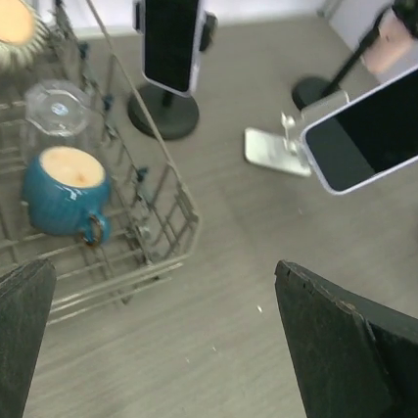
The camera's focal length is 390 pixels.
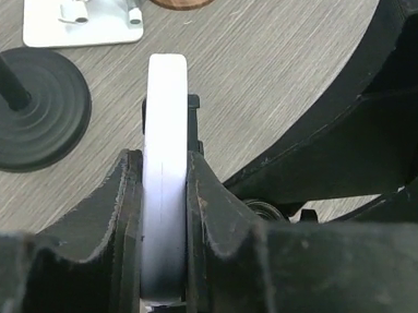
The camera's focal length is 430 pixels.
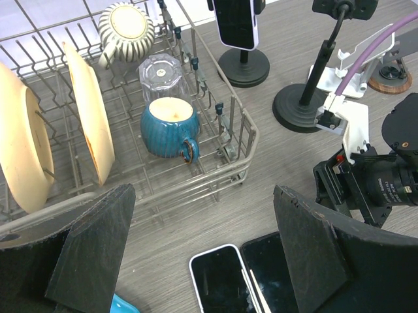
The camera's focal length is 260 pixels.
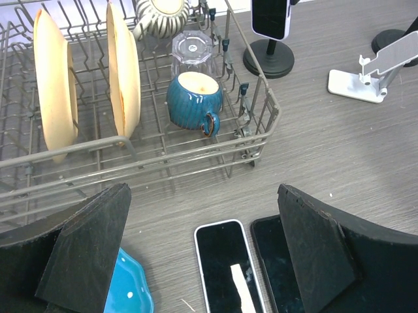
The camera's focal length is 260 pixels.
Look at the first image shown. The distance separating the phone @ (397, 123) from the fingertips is 30.0 cm.
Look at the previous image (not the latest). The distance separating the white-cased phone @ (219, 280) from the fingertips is 25.4 cm.
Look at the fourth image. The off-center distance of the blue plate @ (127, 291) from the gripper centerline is 10.7 cm left.
